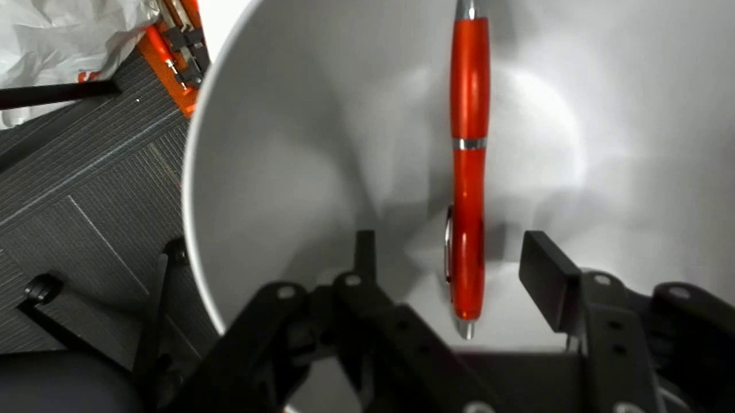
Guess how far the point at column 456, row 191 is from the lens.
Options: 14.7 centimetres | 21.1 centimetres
14.7 centimetres
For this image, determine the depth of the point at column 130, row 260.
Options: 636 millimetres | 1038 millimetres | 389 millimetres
1038 millimetres
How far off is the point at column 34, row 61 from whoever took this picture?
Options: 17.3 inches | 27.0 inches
27.0 inches
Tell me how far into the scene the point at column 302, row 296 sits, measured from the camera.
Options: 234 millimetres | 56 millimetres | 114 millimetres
114 millimetres
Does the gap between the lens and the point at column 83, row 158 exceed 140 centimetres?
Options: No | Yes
No
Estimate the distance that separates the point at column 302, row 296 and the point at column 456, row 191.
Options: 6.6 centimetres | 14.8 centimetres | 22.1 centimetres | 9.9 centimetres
6.6 centimetres
